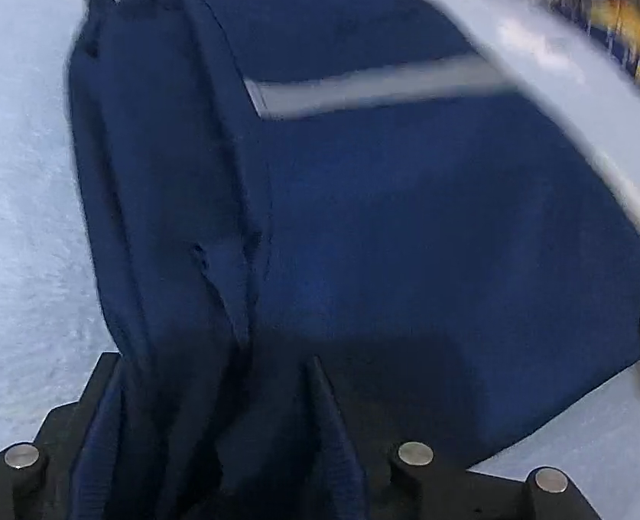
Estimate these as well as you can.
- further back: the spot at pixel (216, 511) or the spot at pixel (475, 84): the spot at pixel (475, 84)
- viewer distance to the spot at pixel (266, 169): 6.7 inches
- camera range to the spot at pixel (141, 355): 4.7 inches
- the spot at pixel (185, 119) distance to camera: 7.0 inches
